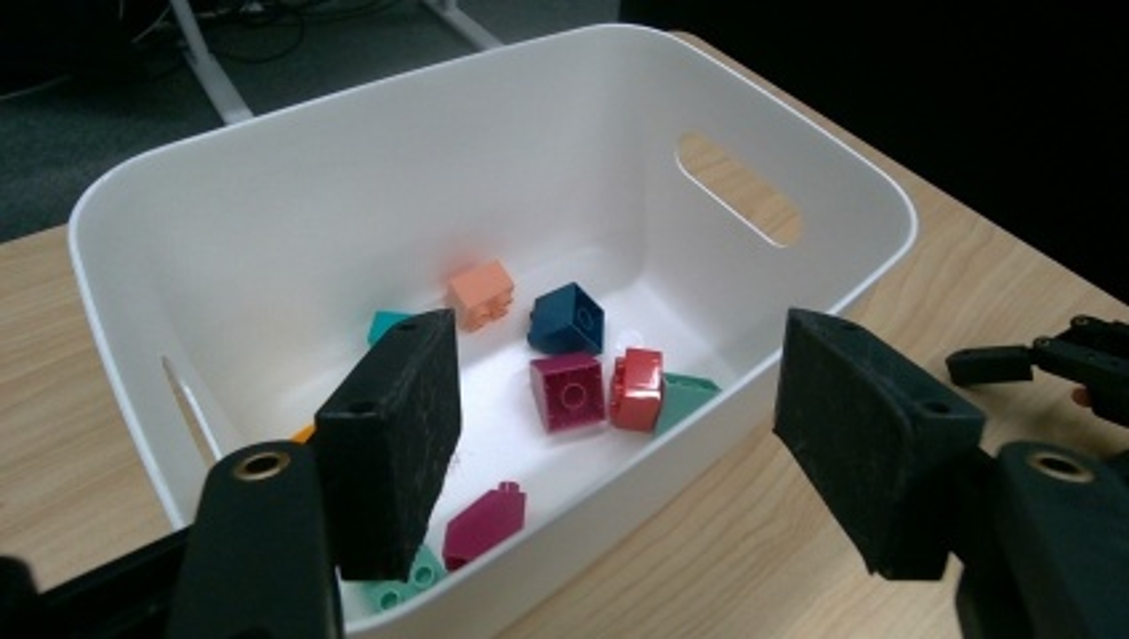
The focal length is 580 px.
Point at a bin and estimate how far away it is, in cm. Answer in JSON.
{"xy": [853, 187], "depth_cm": 23.6}
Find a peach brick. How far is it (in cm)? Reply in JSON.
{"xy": [480, 288], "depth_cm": 31.8}
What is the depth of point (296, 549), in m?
0.06
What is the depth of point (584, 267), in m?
0.37
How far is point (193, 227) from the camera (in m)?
0.21
